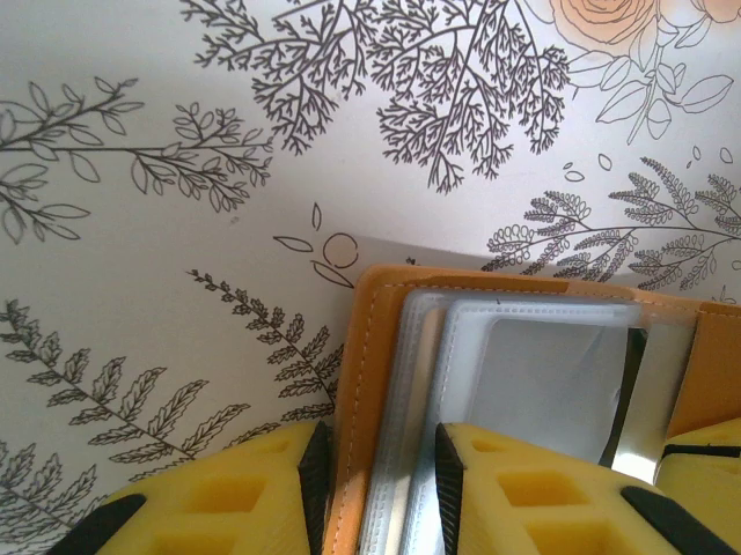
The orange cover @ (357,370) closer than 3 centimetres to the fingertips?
Yes.
